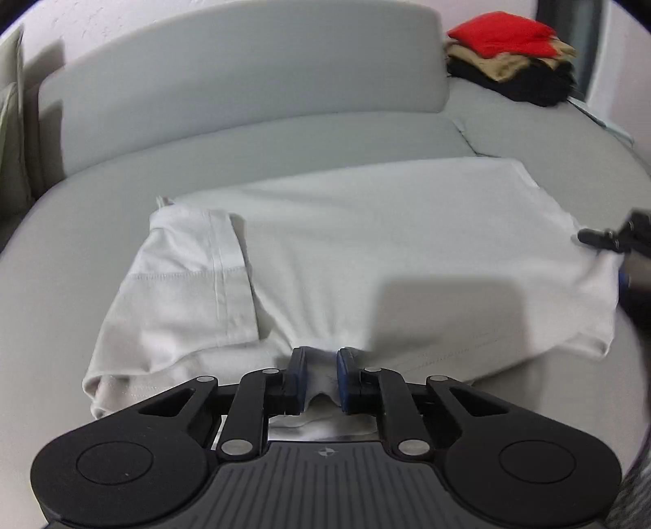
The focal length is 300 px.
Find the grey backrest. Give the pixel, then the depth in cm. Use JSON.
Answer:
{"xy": [244, 73], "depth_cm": 40.8}

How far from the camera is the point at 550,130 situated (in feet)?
1.03

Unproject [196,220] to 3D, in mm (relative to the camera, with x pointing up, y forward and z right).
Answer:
(59, 241, -113)

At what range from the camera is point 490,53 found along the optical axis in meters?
0.35

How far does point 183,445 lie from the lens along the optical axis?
0.06 m

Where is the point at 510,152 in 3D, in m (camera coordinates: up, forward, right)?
(0.192, 0.339, 0.258)

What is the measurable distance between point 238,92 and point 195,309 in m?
0.43

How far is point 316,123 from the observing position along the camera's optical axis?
1.376ft

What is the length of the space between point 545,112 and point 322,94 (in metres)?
0.39

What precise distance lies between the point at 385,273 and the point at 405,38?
49.7 cm

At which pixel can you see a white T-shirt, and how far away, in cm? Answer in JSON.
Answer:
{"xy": [387, 252], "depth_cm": 22.3}

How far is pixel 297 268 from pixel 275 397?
13.1 centimetres

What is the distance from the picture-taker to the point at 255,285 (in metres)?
0.20

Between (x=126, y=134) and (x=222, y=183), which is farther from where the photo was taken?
(x=126, y=134)

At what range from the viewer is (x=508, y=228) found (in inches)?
9.68

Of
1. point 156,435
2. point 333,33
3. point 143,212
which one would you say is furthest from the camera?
point 333,33

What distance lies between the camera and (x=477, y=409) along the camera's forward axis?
7.8 cm

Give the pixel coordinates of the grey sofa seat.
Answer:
(61,285)

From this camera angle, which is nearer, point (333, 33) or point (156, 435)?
point (156, 435)

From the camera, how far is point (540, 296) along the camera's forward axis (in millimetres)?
189
